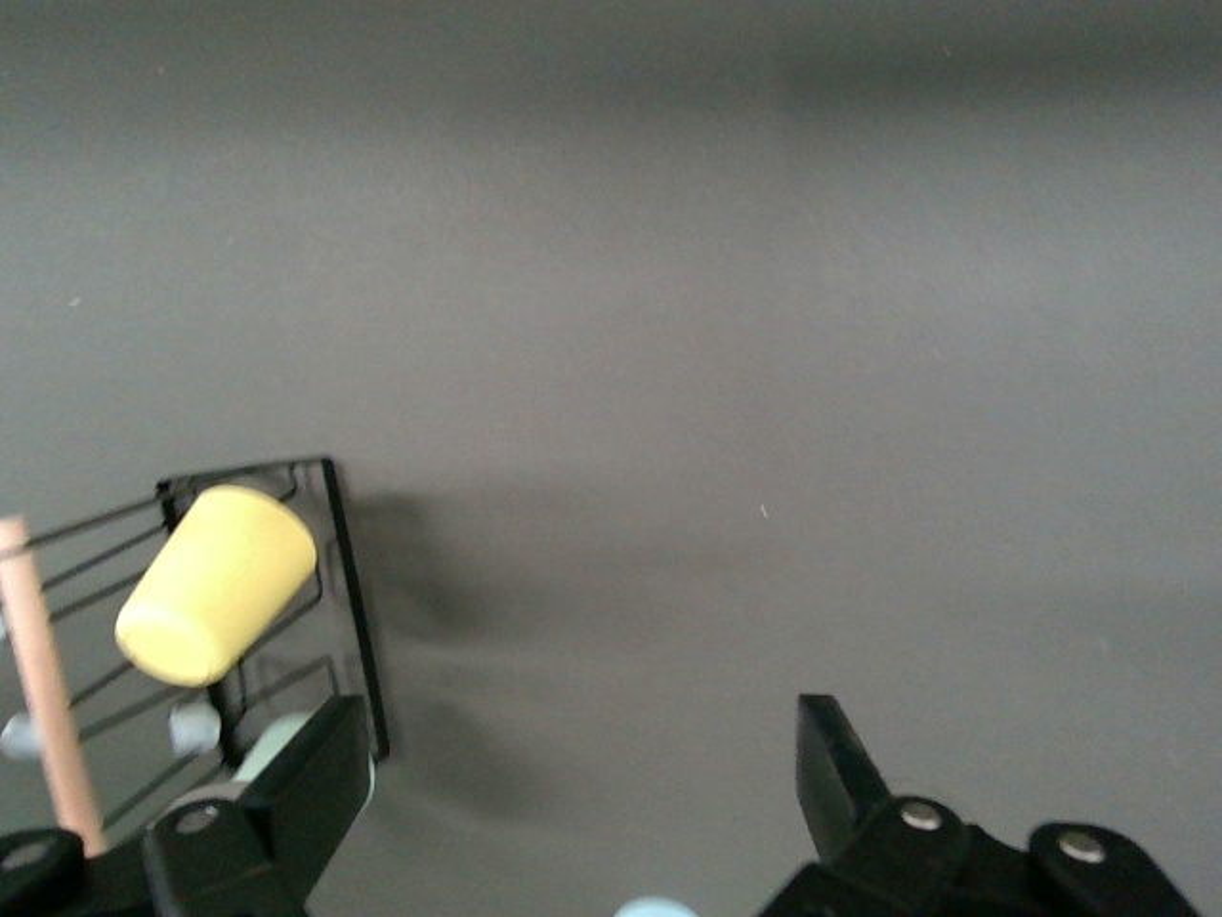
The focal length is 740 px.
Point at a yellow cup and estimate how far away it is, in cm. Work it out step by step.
Location: (239, 553)
Endpoints: (156, 677), (277, 501)
Span in pixels = √((277 - 156)² + (677 - 501)²) = 214 px
Real span ≈ 10.9 cm
Distance from the camera = focal length × real span / span in pixels = 740 × 10.9 / 214 = 37.7 cm
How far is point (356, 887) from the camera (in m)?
0.57
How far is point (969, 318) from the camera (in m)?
0.42
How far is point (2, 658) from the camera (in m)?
0.58
